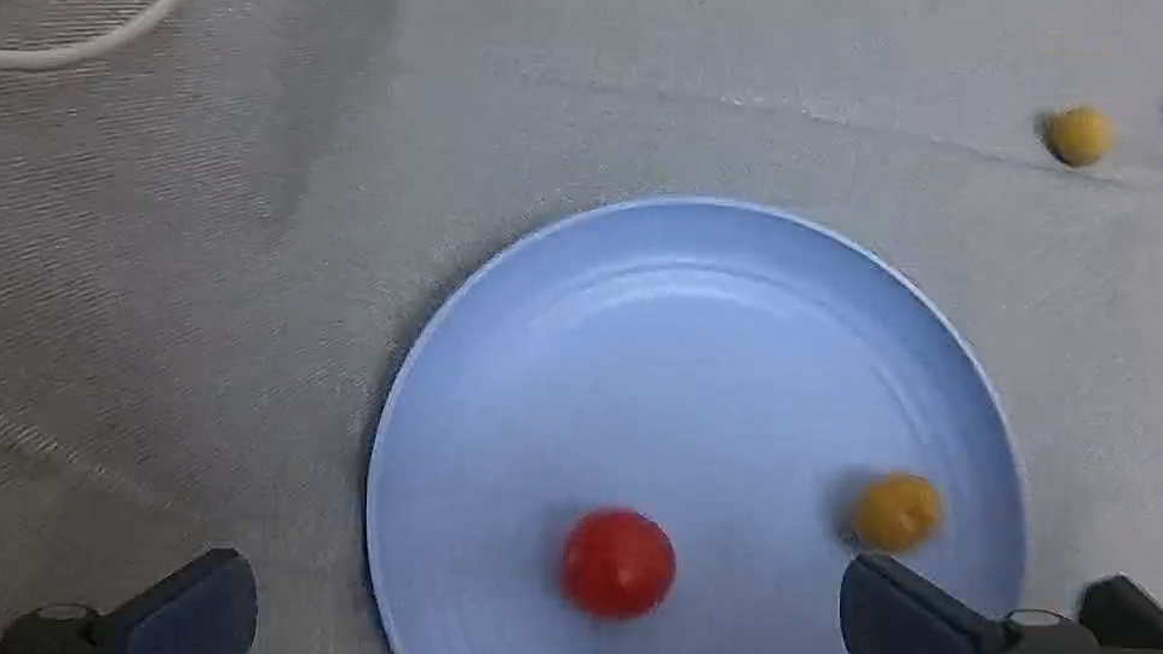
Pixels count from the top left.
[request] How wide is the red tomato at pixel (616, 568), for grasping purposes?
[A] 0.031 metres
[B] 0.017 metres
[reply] A
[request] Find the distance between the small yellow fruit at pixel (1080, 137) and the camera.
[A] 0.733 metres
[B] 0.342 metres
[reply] B
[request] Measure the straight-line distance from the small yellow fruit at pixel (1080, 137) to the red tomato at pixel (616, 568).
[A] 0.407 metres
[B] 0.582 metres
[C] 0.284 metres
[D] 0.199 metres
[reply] C
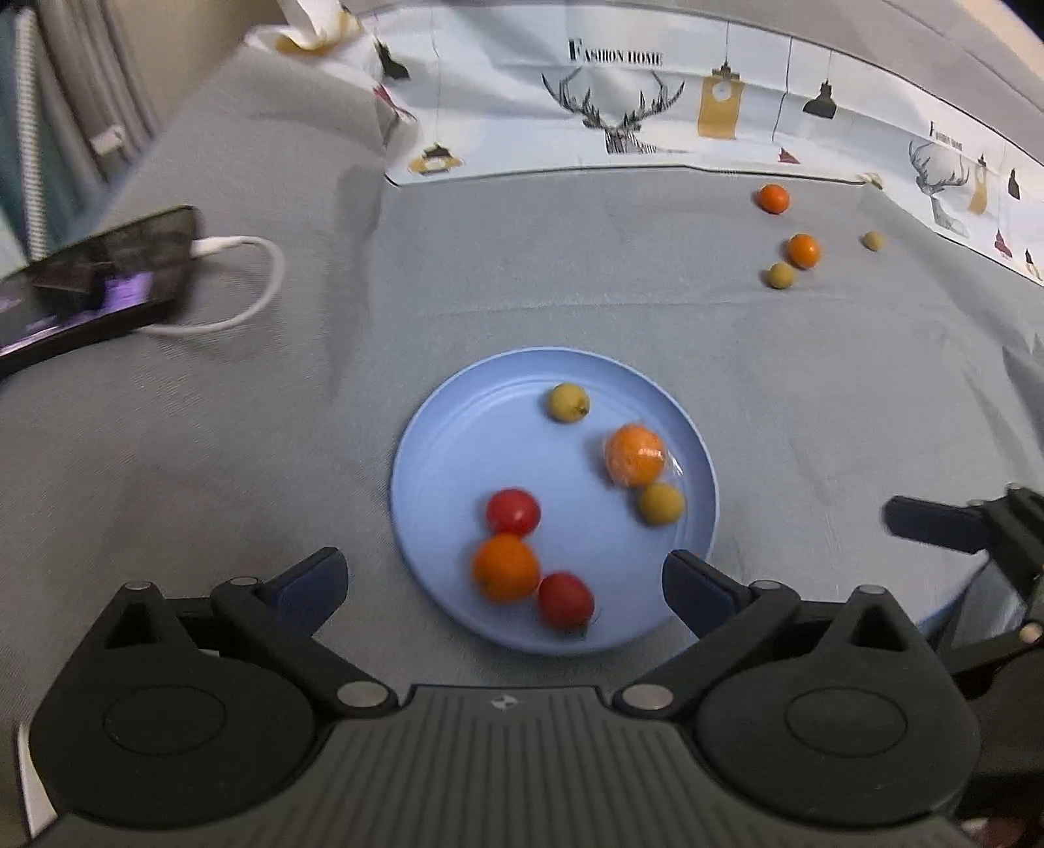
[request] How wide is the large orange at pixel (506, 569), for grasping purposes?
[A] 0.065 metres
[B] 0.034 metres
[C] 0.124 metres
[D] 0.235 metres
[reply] B
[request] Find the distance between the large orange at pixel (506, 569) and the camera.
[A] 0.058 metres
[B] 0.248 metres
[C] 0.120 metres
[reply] B
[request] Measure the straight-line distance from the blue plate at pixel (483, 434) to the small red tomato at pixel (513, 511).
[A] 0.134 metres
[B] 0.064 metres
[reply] B
